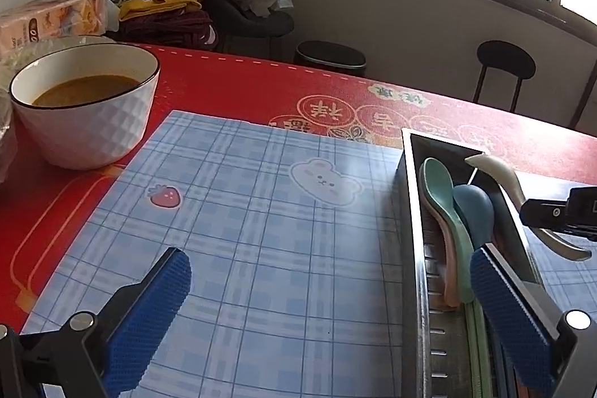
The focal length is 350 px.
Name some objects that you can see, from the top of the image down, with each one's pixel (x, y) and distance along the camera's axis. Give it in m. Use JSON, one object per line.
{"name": "black stool", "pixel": [320, 55], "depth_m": 1.065}
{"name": "black stool", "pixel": [508, 57], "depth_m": 1.140}
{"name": "white bowl", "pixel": [94, 135], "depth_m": 0.223}

